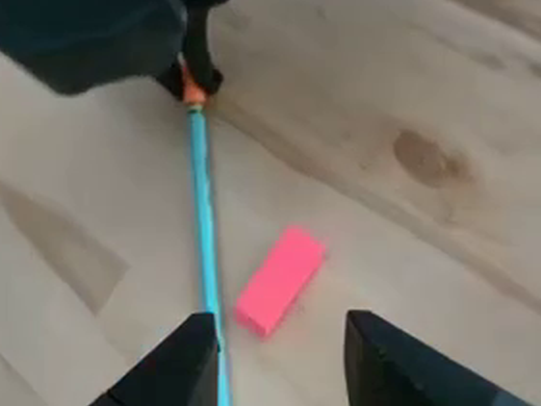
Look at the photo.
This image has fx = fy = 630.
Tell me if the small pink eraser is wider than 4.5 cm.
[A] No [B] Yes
A
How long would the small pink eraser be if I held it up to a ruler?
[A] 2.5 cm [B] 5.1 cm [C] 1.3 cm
B
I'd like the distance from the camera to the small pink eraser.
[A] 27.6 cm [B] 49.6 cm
A
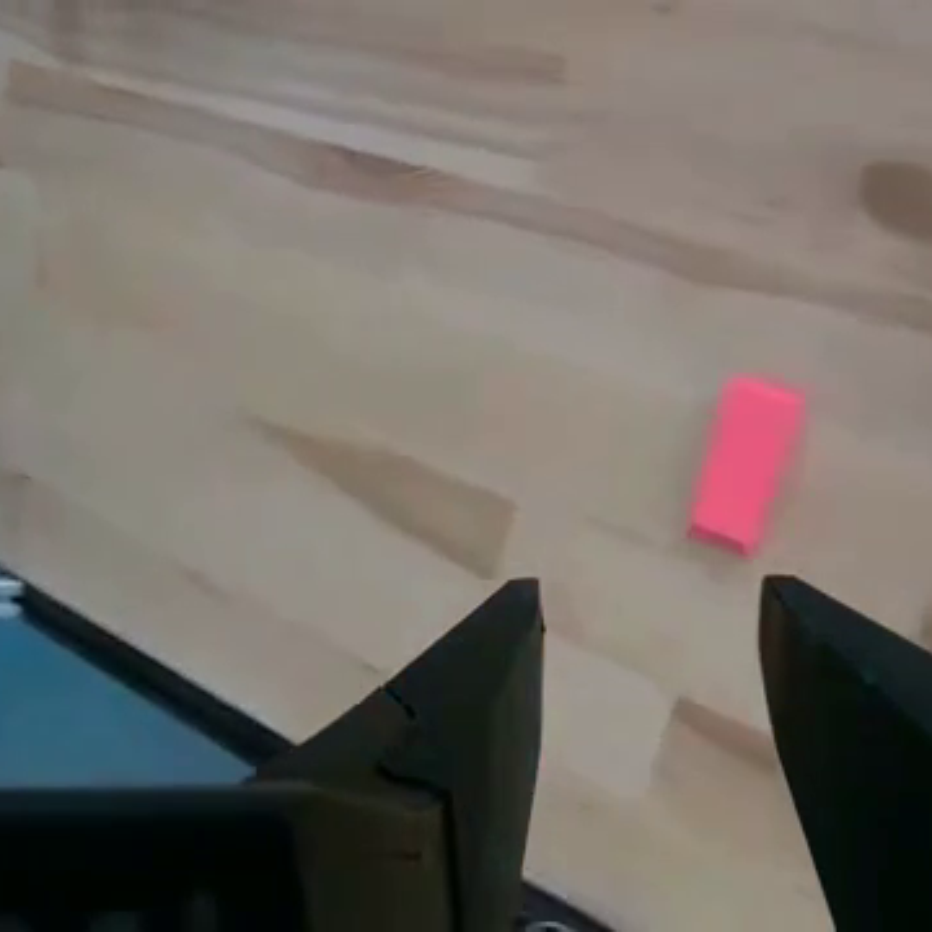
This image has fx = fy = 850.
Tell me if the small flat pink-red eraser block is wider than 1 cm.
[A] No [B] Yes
B
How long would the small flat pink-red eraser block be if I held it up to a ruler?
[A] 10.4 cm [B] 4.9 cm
B
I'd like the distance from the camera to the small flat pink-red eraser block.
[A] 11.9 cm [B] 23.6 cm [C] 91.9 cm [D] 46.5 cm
B
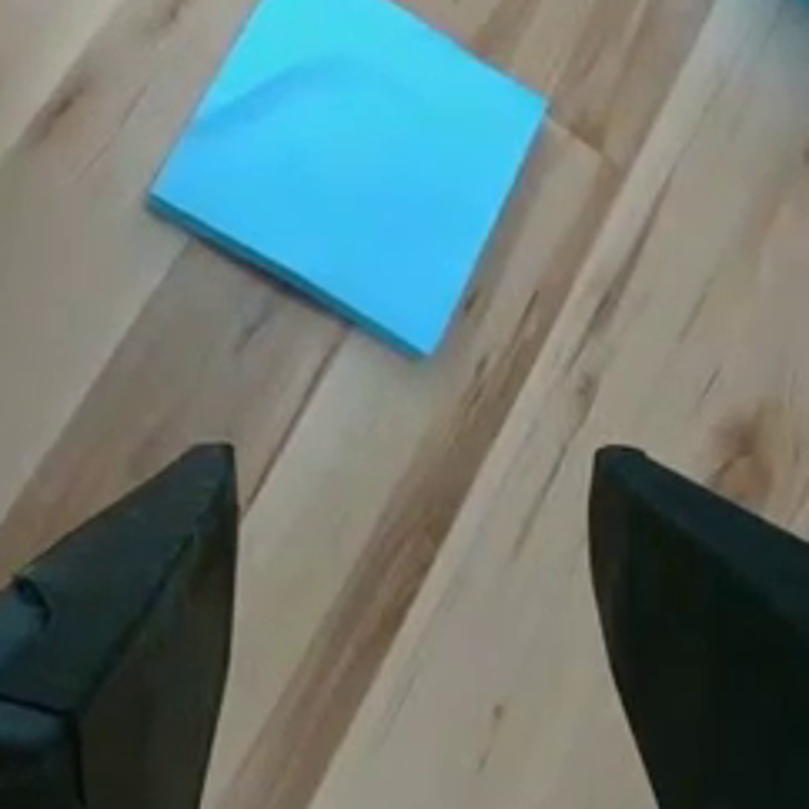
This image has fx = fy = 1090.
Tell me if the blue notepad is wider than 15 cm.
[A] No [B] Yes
A
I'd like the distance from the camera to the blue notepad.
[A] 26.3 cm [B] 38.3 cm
A
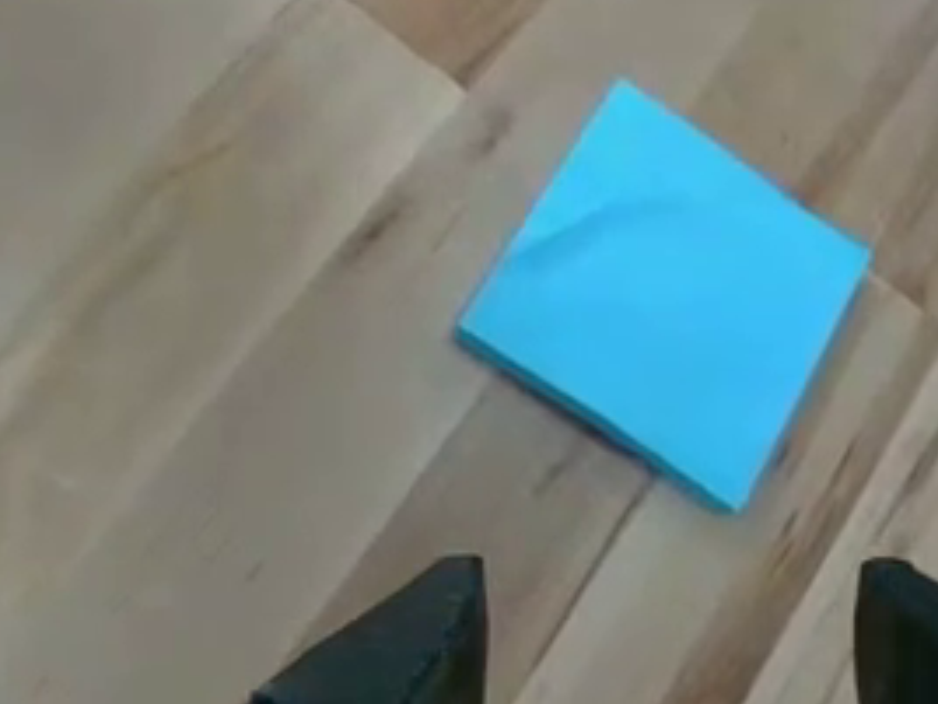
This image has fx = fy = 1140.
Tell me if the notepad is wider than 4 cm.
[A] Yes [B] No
A
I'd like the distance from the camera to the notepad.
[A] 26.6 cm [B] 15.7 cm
A
